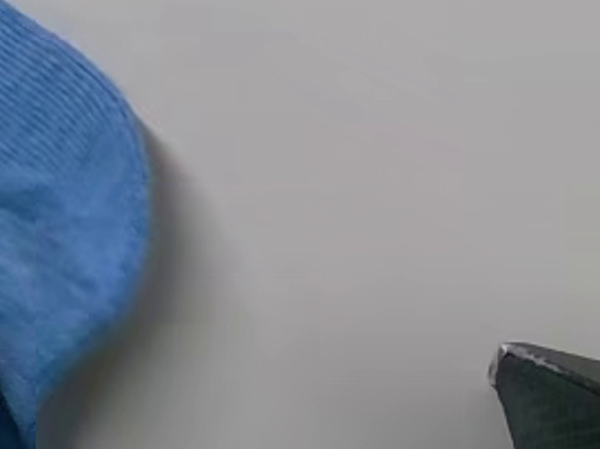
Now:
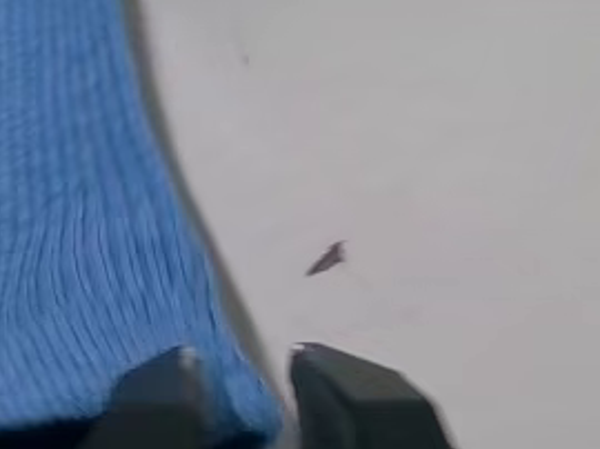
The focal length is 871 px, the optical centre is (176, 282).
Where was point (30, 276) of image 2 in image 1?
out of view
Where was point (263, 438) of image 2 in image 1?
on the gripper
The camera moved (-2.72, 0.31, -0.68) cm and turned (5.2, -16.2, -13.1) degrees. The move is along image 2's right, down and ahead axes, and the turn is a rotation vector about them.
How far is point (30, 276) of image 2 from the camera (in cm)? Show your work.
In image 1: out of view, so can't triangulate
Depth: about 13.3 cm
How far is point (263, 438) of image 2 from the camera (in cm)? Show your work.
In image 1: it moves with the camera, so can't triangulate
Depth: about 10.8 cm
